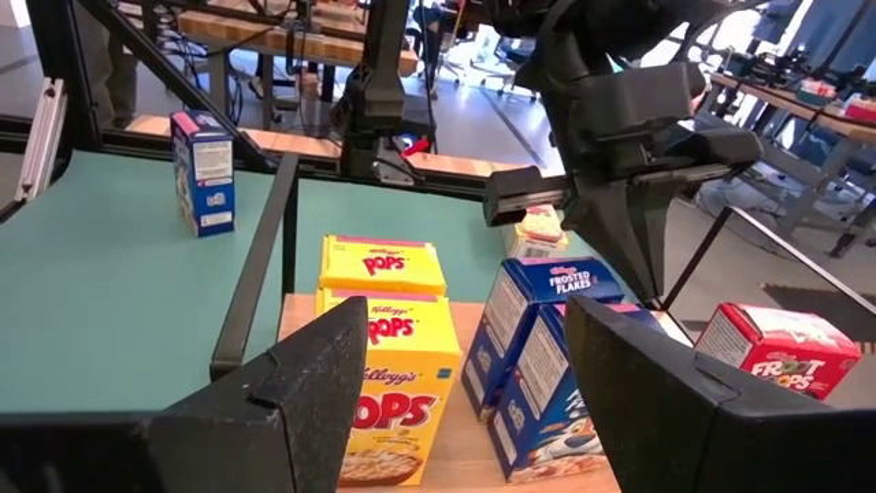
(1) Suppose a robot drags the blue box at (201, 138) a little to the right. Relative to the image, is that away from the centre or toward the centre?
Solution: toward the centre
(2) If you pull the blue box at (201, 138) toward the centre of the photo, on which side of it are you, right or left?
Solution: right
